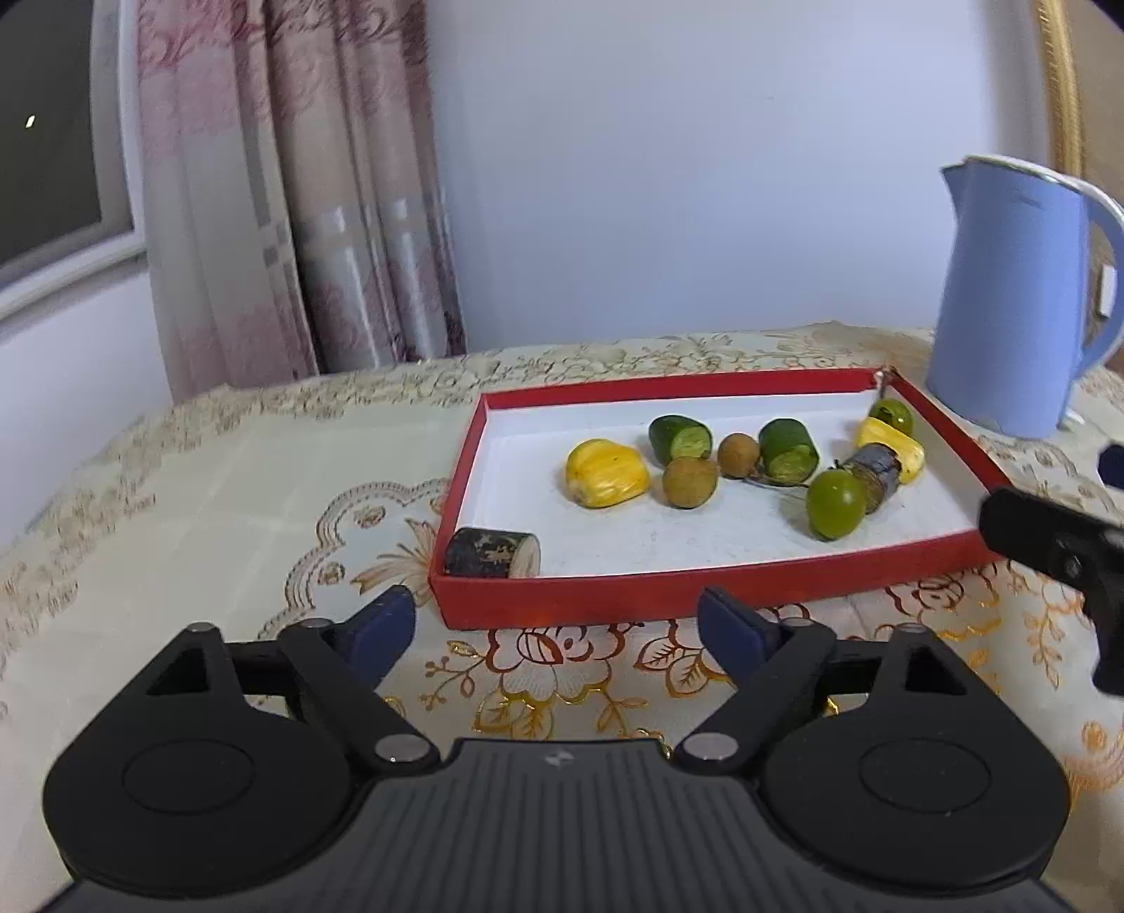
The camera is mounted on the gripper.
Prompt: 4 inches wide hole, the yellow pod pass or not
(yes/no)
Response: yes

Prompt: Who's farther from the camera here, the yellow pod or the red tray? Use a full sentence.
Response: Checking the yellow pod against the red tray, the farther from the camera turns out to be the yellow pod.

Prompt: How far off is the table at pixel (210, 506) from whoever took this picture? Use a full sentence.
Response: The camera's distance to the table comes out to 13.2 inches.

